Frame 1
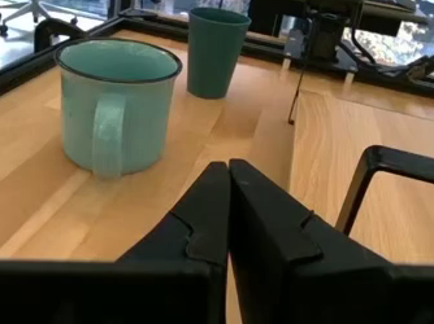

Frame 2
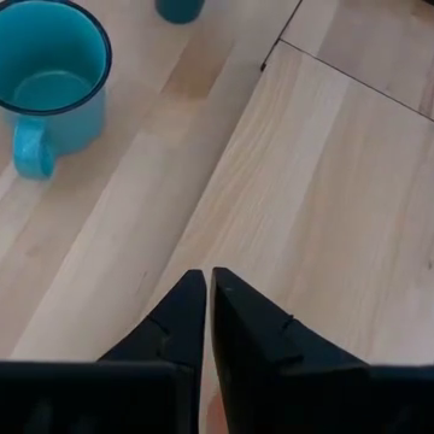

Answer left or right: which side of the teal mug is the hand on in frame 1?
Right
